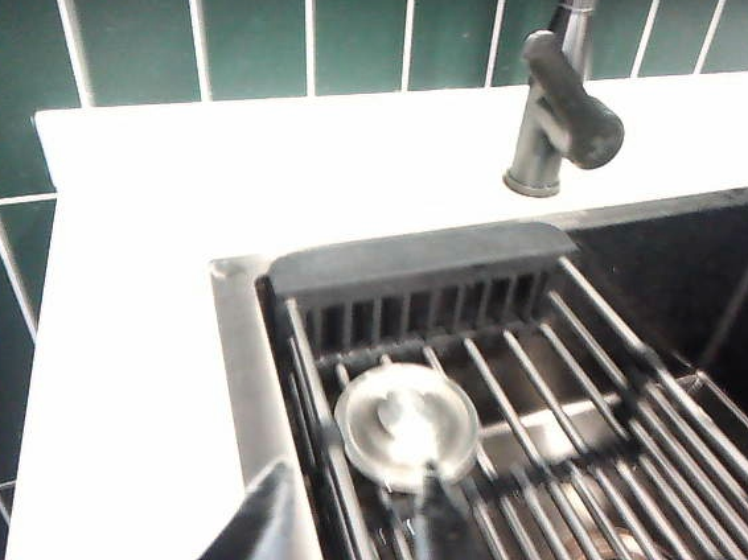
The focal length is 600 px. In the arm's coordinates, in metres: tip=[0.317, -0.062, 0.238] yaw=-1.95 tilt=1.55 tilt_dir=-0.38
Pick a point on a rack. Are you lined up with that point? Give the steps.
Rack: at (550, 415)
Where the gripper would land if it went straight down: below the picture
Offset right in the picture ≈ 0.104 m
Offset up in the picture ≈ 0.226 m
Picture right, in the arm's axes = (cos(yaw), sin(yaw)) = (cos(-1.95), sin(-1.95)) = (-0.370, -0.929)
Picture up, in the arm's axes = (-sin(yaw), cos(yaw)) = (0.929, -0.370)
Move = offset right × picture right + offset up × picture up = 0.104 × (-0.370, -0.929) + 0.226 × (0.929, -0.370) = (0.171, -0.180) m
Goal = tip + move = (0.317, -0.062) + (0.171, -0.180) = (0.488, -0.242) m
Distance to move = √(0.171² + (-0.180)²) = 0.248 m
Lined up (within 0.02 m)? 0.248 ≥ 0.02, so no
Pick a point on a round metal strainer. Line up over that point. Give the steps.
Round metal strainer: at (407, 425)
Where the gripper would land if it went straight down: below the picture
Offset right in the picture ≈ 0.009 m
Offset up in the picture ≈ 0.185 m
Picture right, in the arm's axes = (cos(yaw), sin(yaw)) = (cos(-1.95), sin(-1.95)) = (-0.370, -0.929)
Picture up, in the arm's axes = (-sin(yaw), cos(yaw)) = (0.929, -0.370)
Move = offset right × picture right + offset up × picture up = 0.009 × (-0.370, -0.929) + 0.185 × (0.929, -0.370) = (0.169, -0.077) m
Goal = tip + move = (0.317, -0.062) + (0.169, -0.077) = (0.486, -0.139) m
Distance to move = √(0.169² + (-0.077)²) = 0.186 m
Lined up to begin with (within 0.02 m)? 0.186 ≥ 0.02, so no
